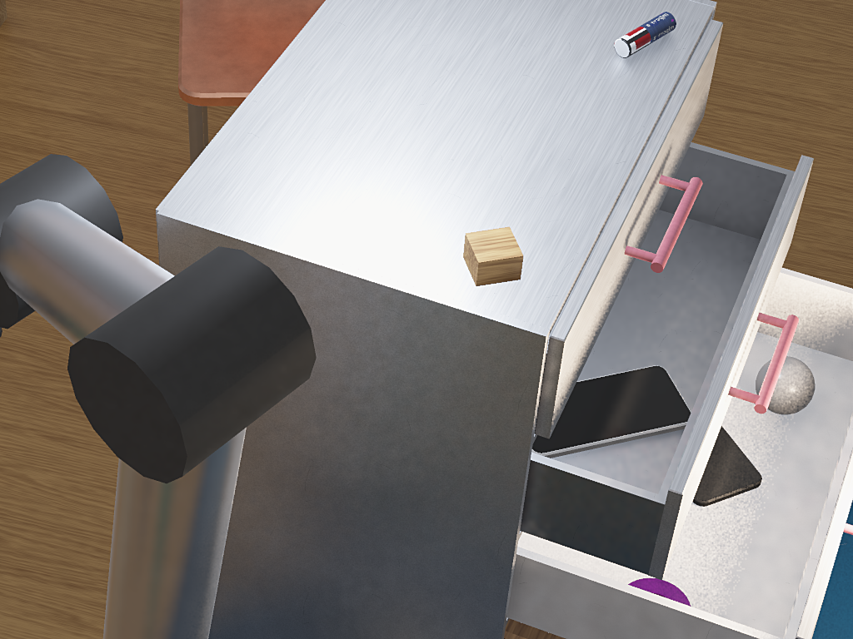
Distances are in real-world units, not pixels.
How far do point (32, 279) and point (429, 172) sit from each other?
337 millimetres

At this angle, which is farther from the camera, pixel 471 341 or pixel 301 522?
pixel 301 522

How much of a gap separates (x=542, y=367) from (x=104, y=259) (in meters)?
0.339

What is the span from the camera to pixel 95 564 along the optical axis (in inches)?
117.83

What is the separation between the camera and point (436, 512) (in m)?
1.463

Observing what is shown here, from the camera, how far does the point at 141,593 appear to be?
1.204 meters

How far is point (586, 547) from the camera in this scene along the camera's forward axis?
144.3 cm

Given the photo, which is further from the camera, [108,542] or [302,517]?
[108,542]

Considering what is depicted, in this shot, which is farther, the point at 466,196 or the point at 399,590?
the point at 399,590

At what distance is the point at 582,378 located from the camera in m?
1.589

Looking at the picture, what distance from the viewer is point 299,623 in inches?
64.89

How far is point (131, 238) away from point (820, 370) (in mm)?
2084

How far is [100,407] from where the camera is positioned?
3.454 feet

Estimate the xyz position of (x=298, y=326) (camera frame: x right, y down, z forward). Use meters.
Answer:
(-0.077, 0.004, 1.056)

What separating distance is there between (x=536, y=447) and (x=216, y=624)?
40.1 centimetres

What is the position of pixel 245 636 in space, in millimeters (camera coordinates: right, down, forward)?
(-176, 307, 1698)

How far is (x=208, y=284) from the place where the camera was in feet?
3.422
